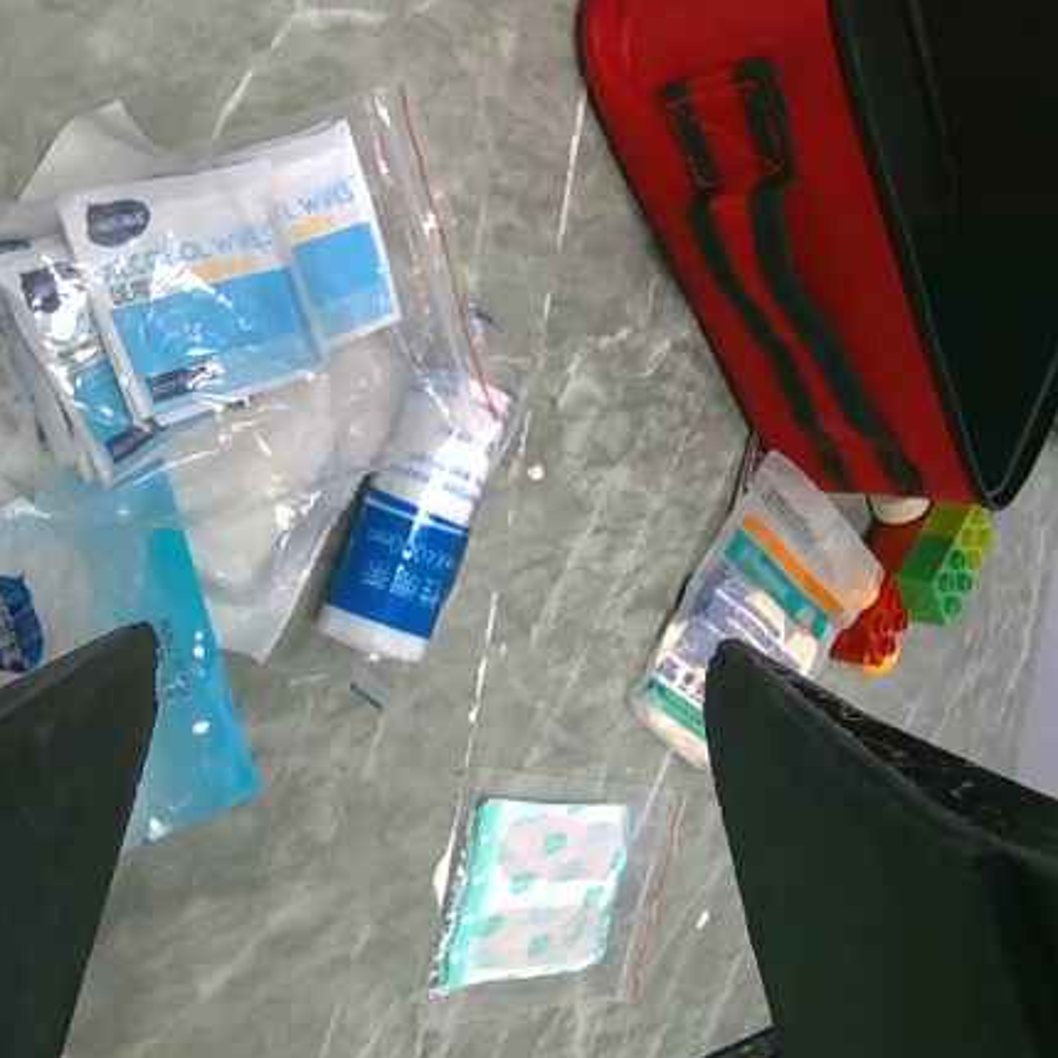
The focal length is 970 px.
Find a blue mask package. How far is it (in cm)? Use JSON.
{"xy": [198, 302], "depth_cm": 20.6}
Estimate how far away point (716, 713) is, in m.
0.141
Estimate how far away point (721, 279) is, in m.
0.330
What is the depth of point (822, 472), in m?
0.407
